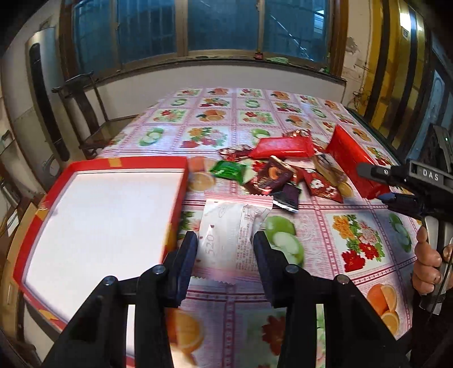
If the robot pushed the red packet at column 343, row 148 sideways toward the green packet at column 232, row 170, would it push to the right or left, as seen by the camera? left
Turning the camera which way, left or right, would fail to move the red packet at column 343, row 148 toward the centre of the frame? left
